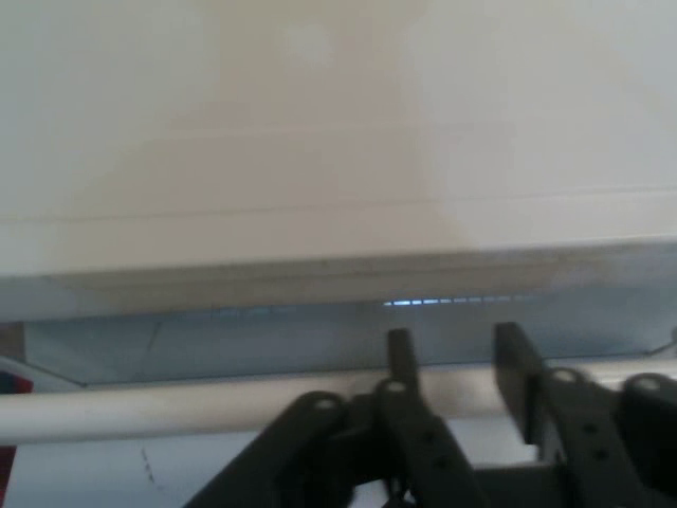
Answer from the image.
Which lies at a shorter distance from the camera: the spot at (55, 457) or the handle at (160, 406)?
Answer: The handle at (160, 406) is closer to the camera.
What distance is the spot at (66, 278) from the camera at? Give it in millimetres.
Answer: Close to 232 mm.
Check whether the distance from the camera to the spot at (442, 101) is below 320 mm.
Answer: Yes.
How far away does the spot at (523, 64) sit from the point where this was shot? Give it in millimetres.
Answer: Depth: 254 mm.
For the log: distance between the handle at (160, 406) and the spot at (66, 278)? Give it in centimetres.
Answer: 5.7 cm
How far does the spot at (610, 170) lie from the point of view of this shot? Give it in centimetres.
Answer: 24.1 cm or so.
